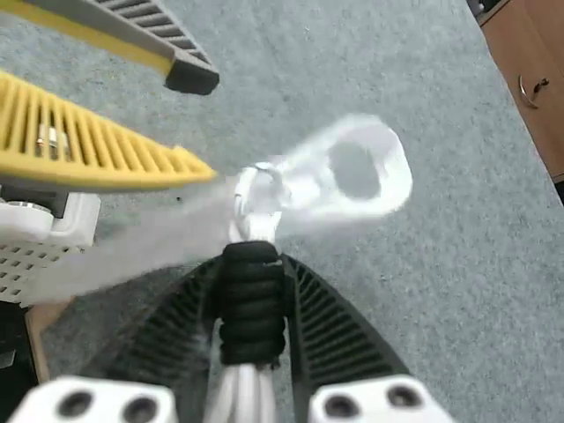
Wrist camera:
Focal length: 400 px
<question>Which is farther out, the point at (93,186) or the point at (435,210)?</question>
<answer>Looks like the point at (435,210).</answer>
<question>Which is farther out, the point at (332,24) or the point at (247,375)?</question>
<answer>Looks like the point at (332,24).</answer>
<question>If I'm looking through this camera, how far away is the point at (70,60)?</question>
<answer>About 14.1 inches.</answer>
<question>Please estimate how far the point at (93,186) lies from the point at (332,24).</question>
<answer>16.4 inches</answer>
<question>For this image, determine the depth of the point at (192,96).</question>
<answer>The camera is 15.0 inches from the point at (192,96).</answer>
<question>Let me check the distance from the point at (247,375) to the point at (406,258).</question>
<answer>I'd say 12.8 inches.</answer>
